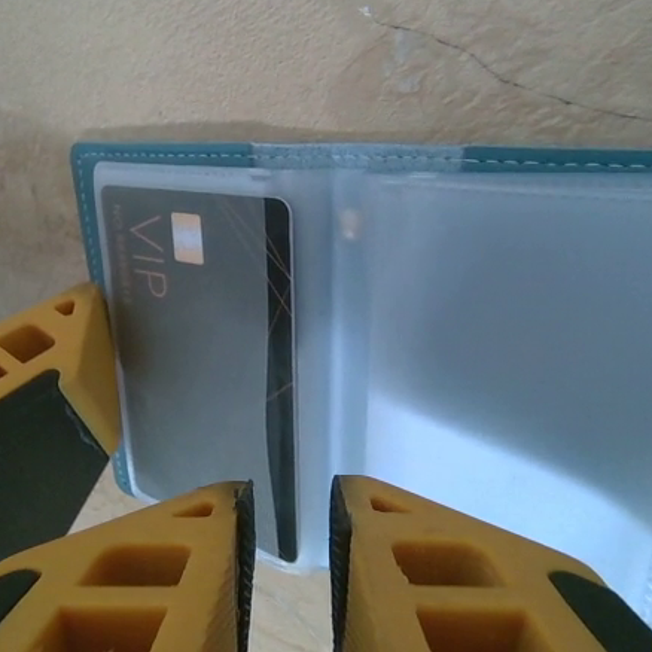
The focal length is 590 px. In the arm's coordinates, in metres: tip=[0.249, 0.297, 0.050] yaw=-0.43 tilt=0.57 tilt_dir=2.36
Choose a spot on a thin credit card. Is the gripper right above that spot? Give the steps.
Thin credit card: at (198, 273)
Going straight down, the gripper lands at: (379, 416)
Offset right in the image ≈ -0.042 m
Offset up in the image ≈ 0.026 m
Image right, in the arm's axes = (cos(yaw), sin(yaw)) = (cos(-0.43), sin(-0.43)) = (0.909, -0.417)
Image up, in the arm's axes = (-sin(yaw), cos(yaw)) = (0.417, 0.909)
Move = offset right * image right + offset up * image up = -0.042 * (0.909, -0.417) + 0.026 * (0.417, 0.909) = (-0.027, 0.041) m
Target = tip + move = (0.249, 0.297) + (-0.027, 0.041) = (0.222, 0.338) m
Distance to move = sqrt((-0.027)^2 + 0.041^2) = 0.049 m
Lined up (within 0.02 m)? 0.049 >= 0.02, so no
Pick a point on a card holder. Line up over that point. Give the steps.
Card holder: at (529, 326)
Going straight down, the gripper lands at: (379, 416)
Offset right in the image ≈ 0.027 m
Offset up in the image ≈ 0.025 m
Image right, in the arm's axes = (cos(yaw), sin(yaw)) = (cos(-0.43), sin(-0.43)) = (0.909, -0.417)
Image up, in the arm's axes = (-sin(yaw), cos(yaw)) = (0.417, 0.909)
Move = offset right * image right + offset up * image up = 0.027 * (0.909, -0.417) + 0.025 * (0.417, 0.909) = (0.035, 0.011) m
Target = tip + move = (0.249, 0.297) + (0.035, 0.011) = (0.284, 0.308) m
Distance to move = sqrt(0.035^2 + 0.011^2) = 0.037 m
Lined up before the move (within 0.02 m)? 0.037 >= 0.02, so no
